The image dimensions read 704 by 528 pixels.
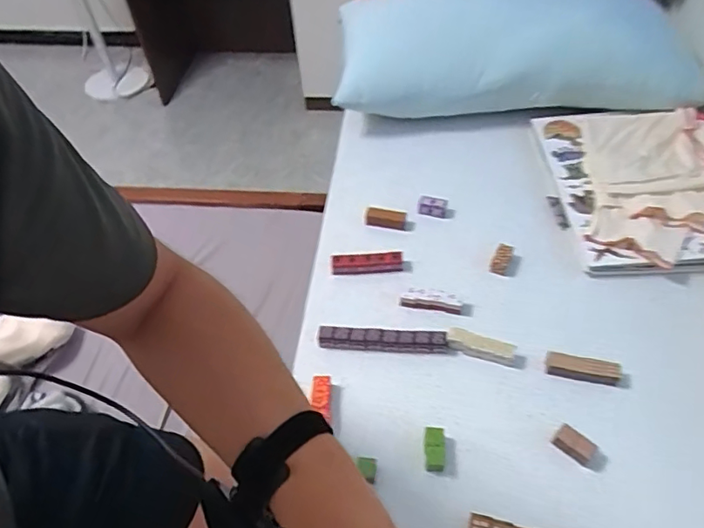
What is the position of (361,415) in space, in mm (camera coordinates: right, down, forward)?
(11, 181, 639)

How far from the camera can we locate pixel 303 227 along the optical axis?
4.069ft

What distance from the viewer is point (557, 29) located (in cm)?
109.5

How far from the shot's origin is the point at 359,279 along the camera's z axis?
786mm

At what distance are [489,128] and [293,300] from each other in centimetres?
56.5

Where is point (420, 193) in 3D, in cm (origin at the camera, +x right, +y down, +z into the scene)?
(11.3, -11.6, 87.7)

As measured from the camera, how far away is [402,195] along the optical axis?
2.892ft

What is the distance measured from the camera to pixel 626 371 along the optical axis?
0.647 m

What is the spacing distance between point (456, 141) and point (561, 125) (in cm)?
18.9

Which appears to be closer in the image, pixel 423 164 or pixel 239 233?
pixel 423 164

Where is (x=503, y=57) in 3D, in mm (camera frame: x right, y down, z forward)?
(331, -453, 1162)

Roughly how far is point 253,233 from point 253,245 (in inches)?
1.10

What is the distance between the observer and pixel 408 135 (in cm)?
102.9

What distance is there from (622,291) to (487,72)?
0.679 m

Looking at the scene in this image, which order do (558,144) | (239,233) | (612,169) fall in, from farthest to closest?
(239,233) > (558,144) > (612,169)

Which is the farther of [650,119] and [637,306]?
[650,119]

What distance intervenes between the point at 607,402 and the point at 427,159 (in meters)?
0.526

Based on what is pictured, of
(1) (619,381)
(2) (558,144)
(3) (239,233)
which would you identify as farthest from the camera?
(3) (239,233)

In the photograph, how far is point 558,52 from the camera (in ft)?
3.653

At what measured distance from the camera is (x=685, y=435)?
1.969 ft

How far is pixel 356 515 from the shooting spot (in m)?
0.329

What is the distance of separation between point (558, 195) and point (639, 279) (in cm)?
19.4

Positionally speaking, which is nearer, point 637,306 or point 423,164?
point 637,306
